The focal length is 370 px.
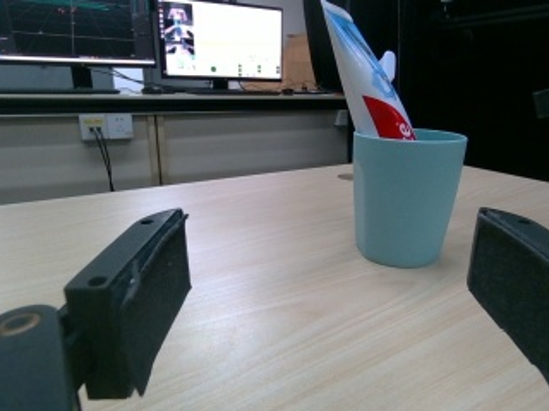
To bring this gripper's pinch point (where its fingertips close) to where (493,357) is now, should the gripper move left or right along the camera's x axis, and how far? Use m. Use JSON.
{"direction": "right", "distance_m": 0.102}

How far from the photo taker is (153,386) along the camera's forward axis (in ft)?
0.586

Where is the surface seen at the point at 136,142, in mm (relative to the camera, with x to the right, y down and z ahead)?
(-519, -236, 1427)

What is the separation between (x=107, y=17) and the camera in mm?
1565

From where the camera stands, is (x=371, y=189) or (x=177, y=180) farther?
(x=177, y=180)

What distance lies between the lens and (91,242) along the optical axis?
339 mm

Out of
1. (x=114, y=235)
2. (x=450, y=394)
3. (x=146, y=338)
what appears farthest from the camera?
(x=114, y=235)

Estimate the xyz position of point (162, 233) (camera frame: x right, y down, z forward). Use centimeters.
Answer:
(-2.6, 0.7, 8.9)

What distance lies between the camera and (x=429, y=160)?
0.255 m

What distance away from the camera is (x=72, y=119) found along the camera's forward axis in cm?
128.8

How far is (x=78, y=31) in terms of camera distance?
5.034 ft

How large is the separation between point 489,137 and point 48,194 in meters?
1.570

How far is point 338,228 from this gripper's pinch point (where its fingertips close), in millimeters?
265

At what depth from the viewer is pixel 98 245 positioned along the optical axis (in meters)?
0.334

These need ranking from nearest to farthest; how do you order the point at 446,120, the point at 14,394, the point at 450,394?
the point at 14,394 < the point at 450,394 < the point at 446,120

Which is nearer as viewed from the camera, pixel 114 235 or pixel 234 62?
pixel 114 235

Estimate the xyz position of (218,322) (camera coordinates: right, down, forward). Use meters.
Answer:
(-0.033, 0.071, 0.226)

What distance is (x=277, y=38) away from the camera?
184.6 centimetres

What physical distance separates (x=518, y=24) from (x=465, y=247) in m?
1.221

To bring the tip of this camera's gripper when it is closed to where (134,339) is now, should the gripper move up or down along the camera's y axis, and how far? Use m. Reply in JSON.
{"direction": "down", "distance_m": 0.018}

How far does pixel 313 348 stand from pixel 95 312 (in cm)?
15.8

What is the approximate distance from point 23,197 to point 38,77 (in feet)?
2.816

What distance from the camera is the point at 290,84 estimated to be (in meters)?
2.313

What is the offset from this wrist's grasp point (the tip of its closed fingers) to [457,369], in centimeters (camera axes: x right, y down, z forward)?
(7.8, 7.6, 7.2)

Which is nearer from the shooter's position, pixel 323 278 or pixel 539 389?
pixel 539 389

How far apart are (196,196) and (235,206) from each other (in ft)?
0.223

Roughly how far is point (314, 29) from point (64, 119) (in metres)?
1.379
